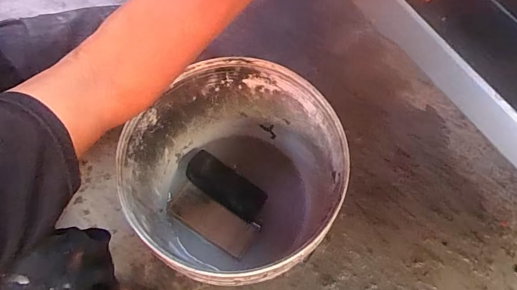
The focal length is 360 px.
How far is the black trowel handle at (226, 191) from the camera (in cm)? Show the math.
Opposite edges: (188, 161), (260, 211)
True size ~ 15.6 cm
Size in pixels = sqrt((260 - 188)**2 + (211 - 161)**2) = 88 px
Distance = focal length * true size / size in pixels = 360 * 15.6 / 88 = 63.8 cm
